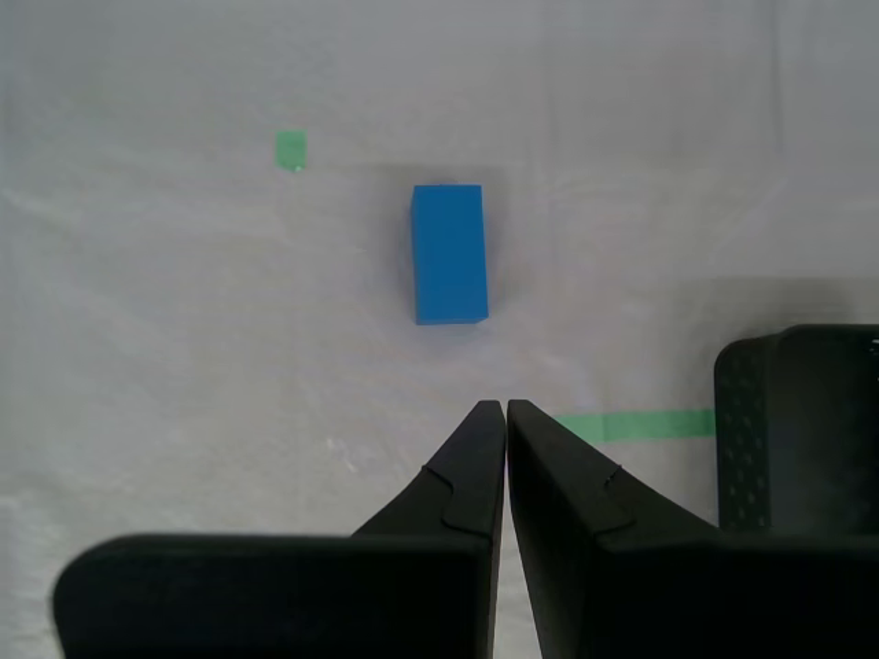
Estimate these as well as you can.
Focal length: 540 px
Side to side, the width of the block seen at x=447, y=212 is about 40 millimetres.
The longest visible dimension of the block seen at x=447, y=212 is 79 millimetres.
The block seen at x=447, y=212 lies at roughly 311 millimetres from the camera.
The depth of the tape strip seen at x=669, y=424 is 364 millimetres.
